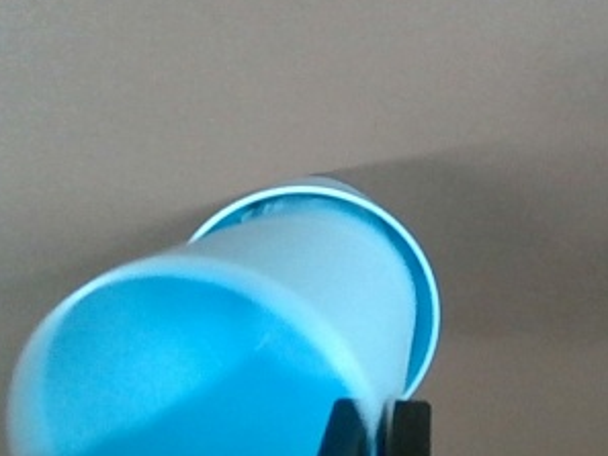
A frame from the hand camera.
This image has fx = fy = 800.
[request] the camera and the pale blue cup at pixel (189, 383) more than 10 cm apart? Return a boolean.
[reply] true
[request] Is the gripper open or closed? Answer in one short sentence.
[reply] The gripper is closed on the rim of a cup.
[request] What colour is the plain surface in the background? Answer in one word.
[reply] Brown
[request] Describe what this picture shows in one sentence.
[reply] A wrist camera looks down at a blue cup held by dark gripper fingers, with its lower end inside or over another blue cup on a plain surface.
